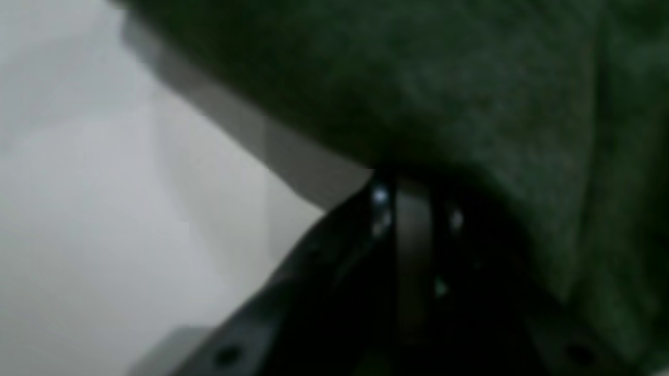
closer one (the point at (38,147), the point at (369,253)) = point at (369,253)
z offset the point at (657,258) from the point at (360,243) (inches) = 1.5
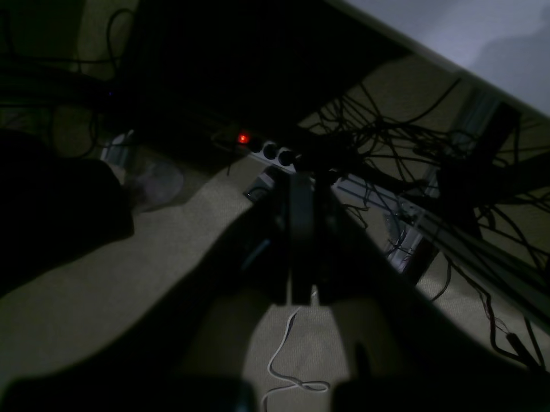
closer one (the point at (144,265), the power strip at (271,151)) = power strip at (271,151)
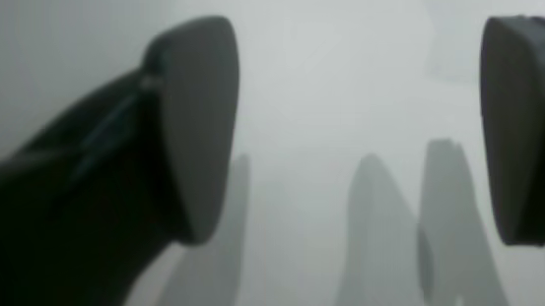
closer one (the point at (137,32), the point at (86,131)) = point at (86,131)
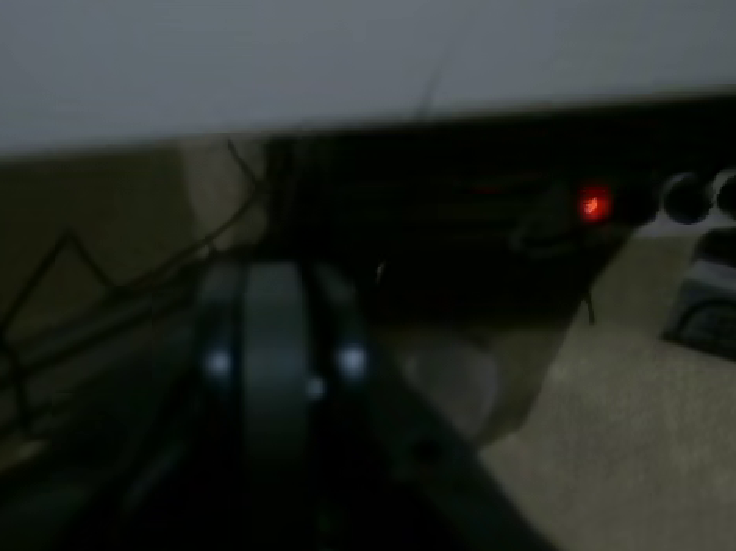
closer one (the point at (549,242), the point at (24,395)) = point at (24,395)
